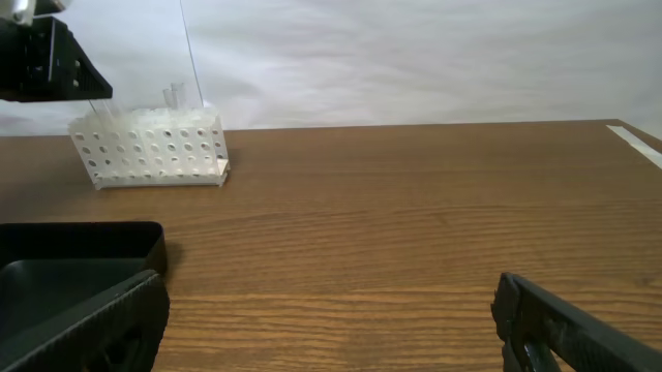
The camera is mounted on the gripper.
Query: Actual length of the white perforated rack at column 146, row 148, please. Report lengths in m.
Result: 0.187
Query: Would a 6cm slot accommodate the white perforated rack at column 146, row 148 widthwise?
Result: No
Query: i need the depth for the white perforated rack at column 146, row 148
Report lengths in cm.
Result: 43.5
